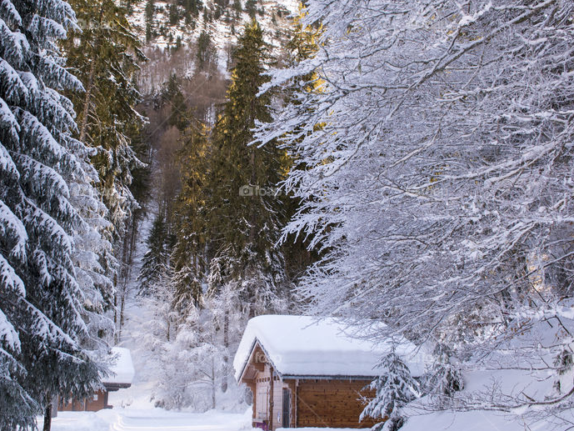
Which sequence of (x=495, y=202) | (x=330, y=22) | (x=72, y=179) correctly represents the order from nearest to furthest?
1. (x=495, y=202)
2. (x=330, y=22)
3. (x=72, y=179)

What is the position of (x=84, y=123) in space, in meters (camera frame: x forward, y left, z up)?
(16.43, 6.55, 2.96)

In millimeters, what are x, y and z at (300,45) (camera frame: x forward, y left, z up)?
(27937, -682, 9050)

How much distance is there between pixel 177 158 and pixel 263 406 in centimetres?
2029

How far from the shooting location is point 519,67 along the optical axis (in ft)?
17.6

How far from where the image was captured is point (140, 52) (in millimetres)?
19196

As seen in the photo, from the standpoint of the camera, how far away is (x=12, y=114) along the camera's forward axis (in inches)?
379

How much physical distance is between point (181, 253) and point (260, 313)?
8.04 m

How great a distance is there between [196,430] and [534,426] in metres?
18.1

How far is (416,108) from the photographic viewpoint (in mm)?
6484

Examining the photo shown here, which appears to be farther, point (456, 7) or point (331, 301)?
point (331, 301)

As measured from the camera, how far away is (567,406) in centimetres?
450

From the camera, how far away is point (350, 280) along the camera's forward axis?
300 inches

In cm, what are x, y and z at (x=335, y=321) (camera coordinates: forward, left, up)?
(836, -75, -167)

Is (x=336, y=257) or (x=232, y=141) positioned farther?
(x=232, y=141)

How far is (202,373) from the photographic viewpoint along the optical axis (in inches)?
1411

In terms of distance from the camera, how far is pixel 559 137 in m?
4.62

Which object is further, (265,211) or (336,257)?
(265,211)

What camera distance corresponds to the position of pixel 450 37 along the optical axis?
517 centimetres

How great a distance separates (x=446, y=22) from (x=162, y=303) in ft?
128

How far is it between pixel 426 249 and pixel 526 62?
2164 mm

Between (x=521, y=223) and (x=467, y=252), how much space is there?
538 millimetres

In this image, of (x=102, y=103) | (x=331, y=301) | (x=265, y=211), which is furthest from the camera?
(x=265, y=211)
